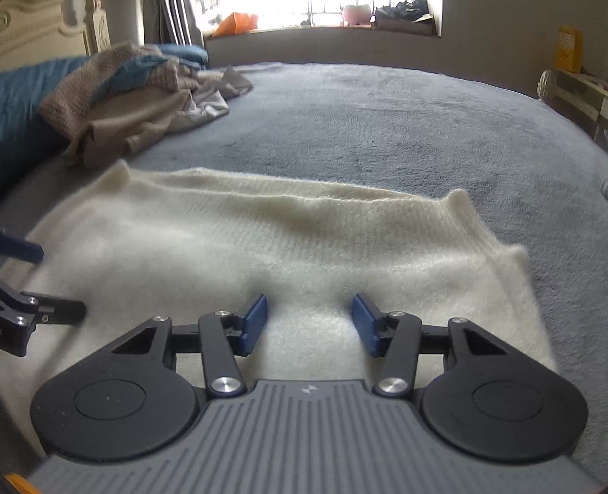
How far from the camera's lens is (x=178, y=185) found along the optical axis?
0.260 m

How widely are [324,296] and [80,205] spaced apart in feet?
0.904

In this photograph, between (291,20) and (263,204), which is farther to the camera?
(291,20)

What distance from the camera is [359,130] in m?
0.398

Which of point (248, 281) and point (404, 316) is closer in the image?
point (404, 316)

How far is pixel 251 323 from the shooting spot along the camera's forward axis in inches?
4.15

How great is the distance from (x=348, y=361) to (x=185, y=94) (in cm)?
58.0

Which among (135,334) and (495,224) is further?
(495,224)

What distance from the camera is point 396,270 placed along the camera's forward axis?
6.51 inches

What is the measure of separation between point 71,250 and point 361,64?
1.641m

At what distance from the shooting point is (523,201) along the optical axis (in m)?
0.262

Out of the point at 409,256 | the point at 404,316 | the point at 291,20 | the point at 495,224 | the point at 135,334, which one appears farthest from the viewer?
the point at 291,20

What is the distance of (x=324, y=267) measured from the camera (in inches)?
6.38

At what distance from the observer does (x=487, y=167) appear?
0.317 m

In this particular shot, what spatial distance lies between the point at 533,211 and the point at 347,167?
22.7 centimetres

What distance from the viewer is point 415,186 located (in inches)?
11.29

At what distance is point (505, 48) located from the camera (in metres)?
1.038

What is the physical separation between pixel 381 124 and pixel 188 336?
0.425 m

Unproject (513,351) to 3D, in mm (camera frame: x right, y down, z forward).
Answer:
(58, 32, 61)

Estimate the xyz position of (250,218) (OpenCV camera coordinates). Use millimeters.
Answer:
(-46, -17, 215)

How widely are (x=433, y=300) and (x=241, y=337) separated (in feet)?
0.368

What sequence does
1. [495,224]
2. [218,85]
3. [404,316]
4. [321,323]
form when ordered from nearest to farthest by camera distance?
[404,316] < [321,323] < [495,224] < [218,85]

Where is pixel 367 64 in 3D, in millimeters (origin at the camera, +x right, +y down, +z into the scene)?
(324, -995, 1373)
